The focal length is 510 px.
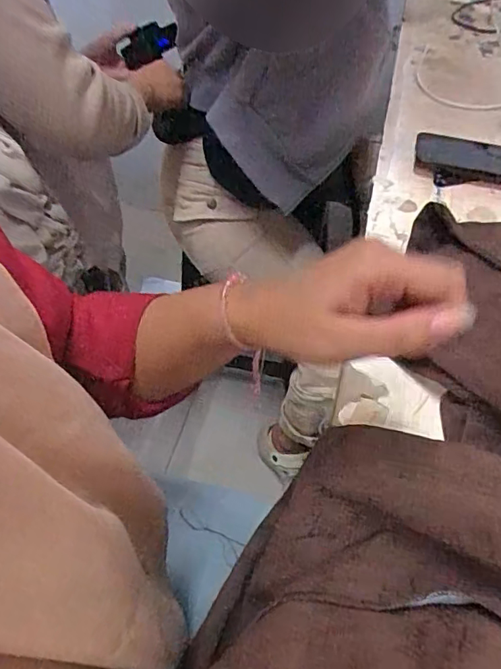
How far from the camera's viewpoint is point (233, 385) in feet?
4.185

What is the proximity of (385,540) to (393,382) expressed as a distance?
136mm

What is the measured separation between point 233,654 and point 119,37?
882 millimetres

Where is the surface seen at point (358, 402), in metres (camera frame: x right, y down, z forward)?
(0.085, 0.054, 0.403)

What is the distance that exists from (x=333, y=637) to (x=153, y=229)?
985mm

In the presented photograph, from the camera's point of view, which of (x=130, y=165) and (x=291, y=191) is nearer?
(x=291, y=191)

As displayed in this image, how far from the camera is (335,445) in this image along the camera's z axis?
35.4cm

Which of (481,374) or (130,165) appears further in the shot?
(130,165)

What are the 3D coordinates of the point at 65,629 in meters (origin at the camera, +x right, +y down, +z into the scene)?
(-0.081, 0.129, 0.226)

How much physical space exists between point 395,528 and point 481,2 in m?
1.047

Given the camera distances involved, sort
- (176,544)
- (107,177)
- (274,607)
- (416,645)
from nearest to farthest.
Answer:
1. (416,645)
2. (274,607)
3. (176,544)
4. (107,177)

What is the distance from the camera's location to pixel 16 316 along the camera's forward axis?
0.249m

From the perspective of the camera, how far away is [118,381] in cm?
35.9

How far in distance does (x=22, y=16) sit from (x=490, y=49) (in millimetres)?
734

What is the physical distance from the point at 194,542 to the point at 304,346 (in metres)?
0.321

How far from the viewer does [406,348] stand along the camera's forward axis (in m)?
0.257

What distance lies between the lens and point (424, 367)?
39.2cm

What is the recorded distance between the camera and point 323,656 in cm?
25.9

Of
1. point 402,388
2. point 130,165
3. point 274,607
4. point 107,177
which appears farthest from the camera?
point 130,165

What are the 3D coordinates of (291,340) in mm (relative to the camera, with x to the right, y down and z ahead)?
(23, 3, 281)

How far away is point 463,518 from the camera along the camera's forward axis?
0.895 ft

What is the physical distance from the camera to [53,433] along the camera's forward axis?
0.245m

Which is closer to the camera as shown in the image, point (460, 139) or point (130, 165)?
point (460, 139)
